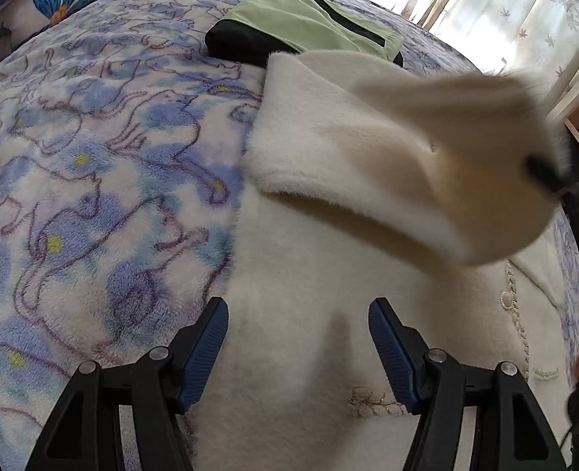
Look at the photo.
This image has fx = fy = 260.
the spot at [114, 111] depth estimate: 17.6 cm.
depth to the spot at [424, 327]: 15.9 cm.
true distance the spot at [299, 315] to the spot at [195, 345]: 6.8 cm.
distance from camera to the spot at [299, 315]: 13.6 cm.
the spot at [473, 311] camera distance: 18.3 cm.
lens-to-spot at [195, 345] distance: 7.9 cm.
